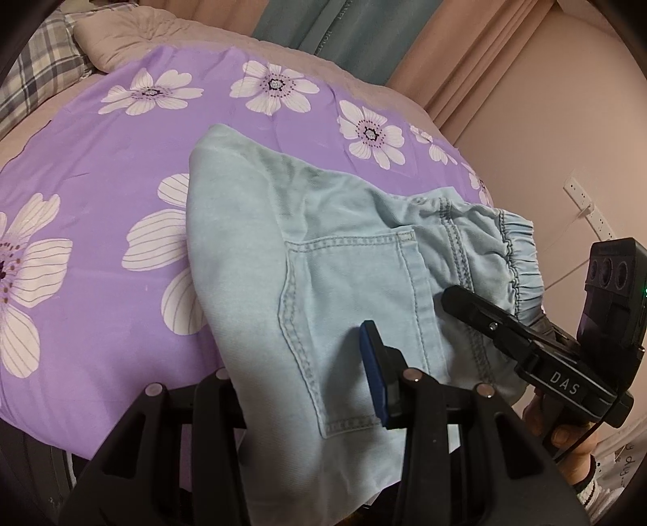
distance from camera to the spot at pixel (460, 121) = 135.8 centimeters.
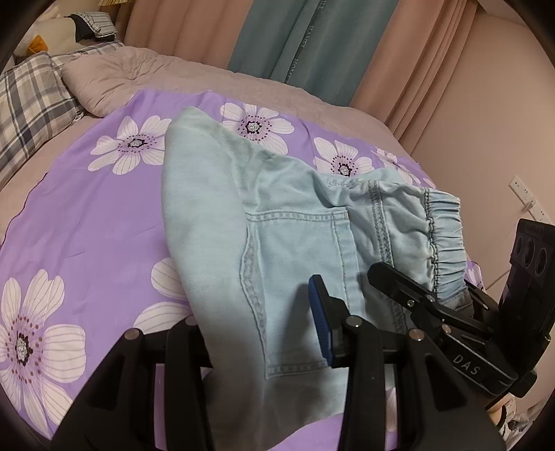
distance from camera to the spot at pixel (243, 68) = 101.1 centimeters.
